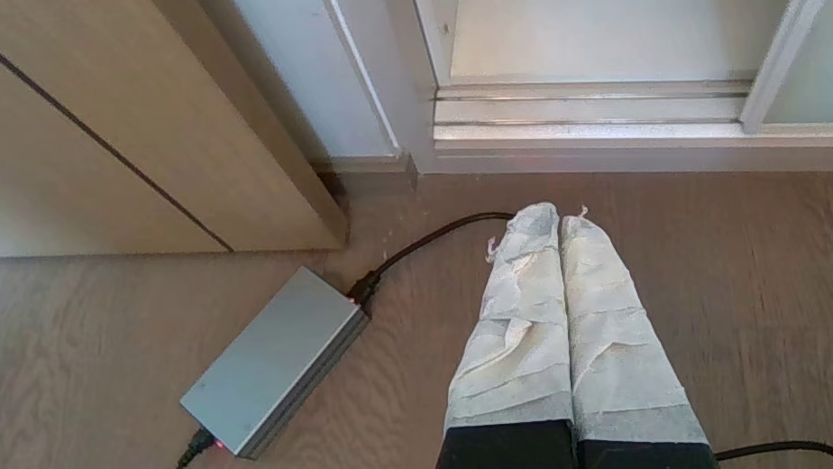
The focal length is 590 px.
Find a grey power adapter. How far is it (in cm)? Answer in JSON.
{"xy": [250, 390], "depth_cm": 66.1}
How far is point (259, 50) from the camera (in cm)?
59.3
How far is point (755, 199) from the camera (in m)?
0.783
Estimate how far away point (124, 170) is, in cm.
59.4
